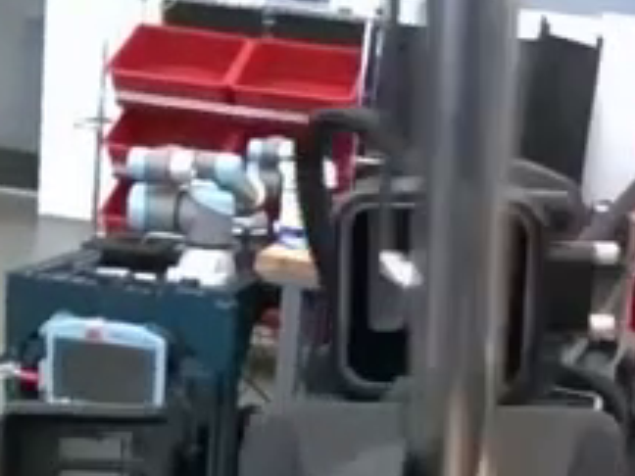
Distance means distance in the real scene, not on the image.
How far do you reckon point (321,66) is from point (163,198)?
roughly 1.71 m

What's the z-distance of point (163,198) from the camera?
roughly 2.44 m

Tell me the distance between the camera and point (292,10).
roughly 4.60 m

What's the z-distance of point (174,286) from the camera?
roughly 2.34 m

camera to point (321,66) distance pls
roughly 3.98 m

Which is closer: point (383,315), point (4,22)?
point (383,315)

depth from camera for point (233,168)
roughly 2.48 m

